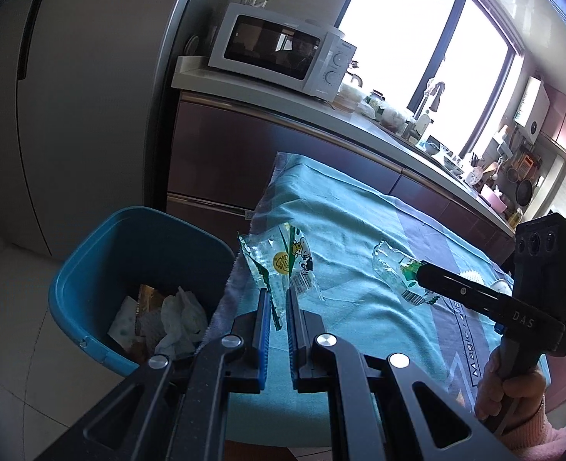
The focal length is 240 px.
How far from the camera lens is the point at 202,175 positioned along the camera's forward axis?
2.199ft

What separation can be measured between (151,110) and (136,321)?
1.497 feet

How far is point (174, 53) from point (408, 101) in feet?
4.440

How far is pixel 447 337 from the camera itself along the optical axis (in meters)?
0.243

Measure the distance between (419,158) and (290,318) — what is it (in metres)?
0.903

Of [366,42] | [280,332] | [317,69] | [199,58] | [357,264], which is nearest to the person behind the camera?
[280,332]

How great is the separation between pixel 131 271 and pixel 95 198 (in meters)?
0.430

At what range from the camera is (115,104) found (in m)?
0.397

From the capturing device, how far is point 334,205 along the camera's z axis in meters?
0.358

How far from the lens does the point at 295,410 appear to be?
13.4 cm

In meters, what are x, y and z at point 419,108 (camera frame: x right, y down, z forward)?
(0.781, -0.692, 1.062)

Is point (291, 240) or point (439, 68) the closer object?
point (291, 240)

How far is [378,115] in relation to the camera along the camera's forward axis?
1.108 m

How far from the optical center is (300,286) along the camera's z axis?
0.455 ft

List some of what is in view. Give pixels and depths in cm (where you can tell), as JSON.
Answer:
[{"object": "white microwave", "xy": [278, 51], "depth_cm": 61.4}, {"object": "clear snack wrapper", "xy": [282, 263]}, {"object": "desk", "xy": [351, 232], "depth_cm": 33.3}, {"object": "blue trash bin", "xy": [81, 263], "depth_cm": 20.5}]

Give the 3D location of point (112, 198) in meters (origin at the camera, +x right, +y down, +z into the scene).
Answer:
(-0.499, -0.097, 0.562)

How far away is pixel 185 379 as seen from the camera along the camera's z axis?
0.063m

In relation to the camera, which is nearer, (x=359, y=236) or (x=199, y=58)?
(x=359, y=236)
